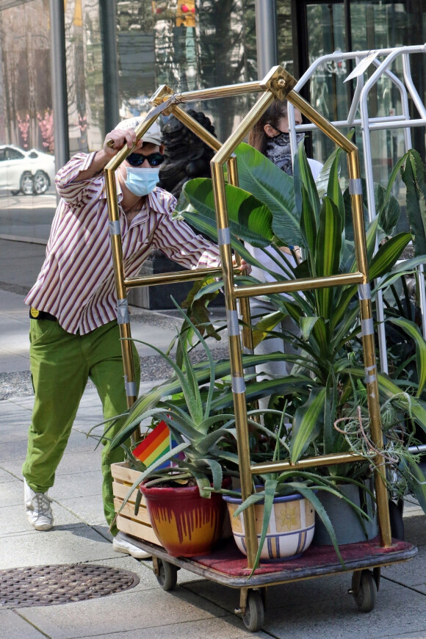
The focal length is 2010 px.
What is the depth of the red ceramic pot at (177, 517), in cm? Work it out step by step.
Edge pixels: (147, 508), (223, 508)
Actual size ~ 24.8 cm
Size in pixels = 223 - 147 = 76 px
Depth = focal length * actual size / size in pixels = 2010 * 24.8 / 76 = 655.9 cm
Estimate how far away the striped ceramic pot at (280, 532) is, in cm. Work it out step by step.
Edge pixels: (231, 527), (314, 527)
Actual size ~ 26.0 cm
Size in pixels = 314 - 231 = 83 px
Depth = focal length * actual size / size in pixels = 2010 * 26.0 / 83 = 629.6 cm
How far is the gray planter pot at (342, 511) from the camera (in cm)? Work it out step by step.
Edge pixels: (315, 520), (376, 521)
Actual size ~ 20.0 cm
Size in pixels = sqrt((376 - 315)**2 + (521 - 520)**2) = 61 px
Depth = focal length * actual size / size in pixels = 2010 * 20.0 / 61 = 659.0 cm
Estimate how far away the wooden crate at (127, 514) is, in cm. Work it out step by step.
Edge pixels: (121, 462), (142, 540)
Actual size ~ 29.1 cm
Size in pixels = sqrt((142 - 121)**2 + (540 - 462)**2) = 81 px
Depth = focal length * actual size / size in pixels = 2010 * 29.1 / 81 = 722.1 cm
